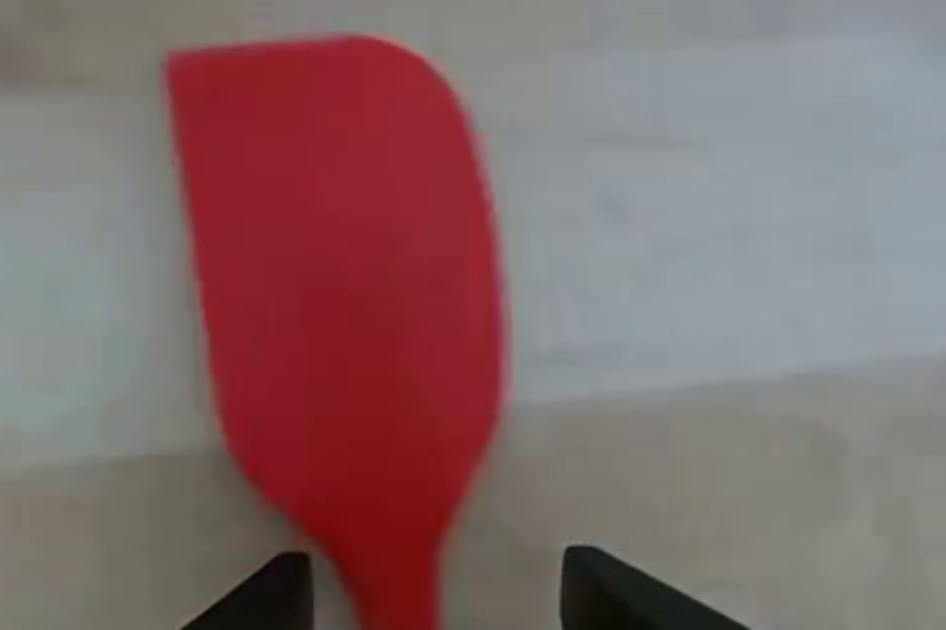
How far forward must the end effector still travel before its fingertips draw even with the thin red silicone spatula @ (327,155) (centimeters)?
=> approximately 1.3cm
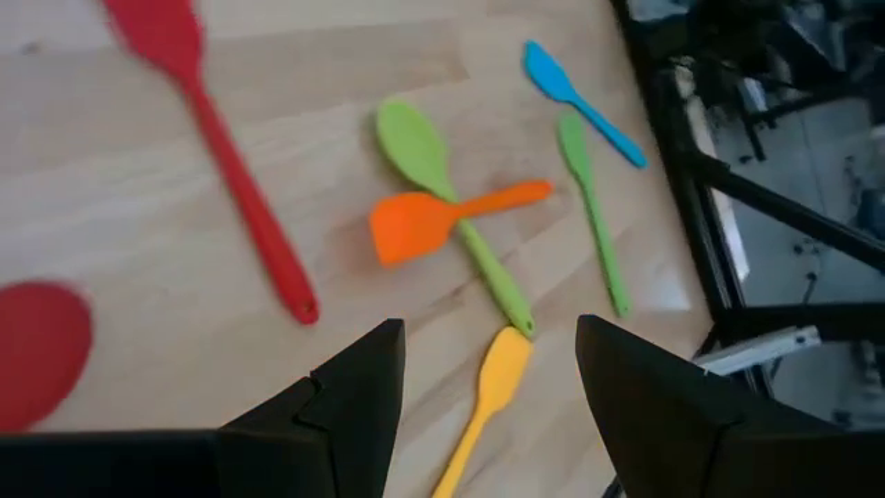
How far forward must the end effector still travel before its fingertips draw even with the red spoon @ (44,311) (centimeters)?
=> approximately 6.0cm
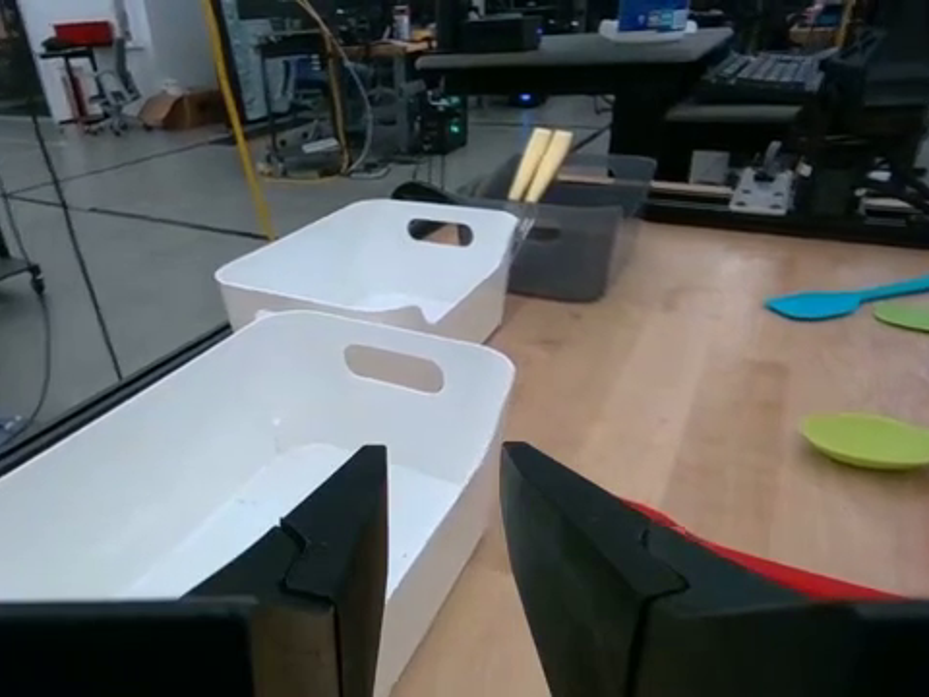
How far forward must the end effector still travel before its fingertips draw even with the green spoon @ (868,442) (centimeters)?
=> approximately 18.8cm
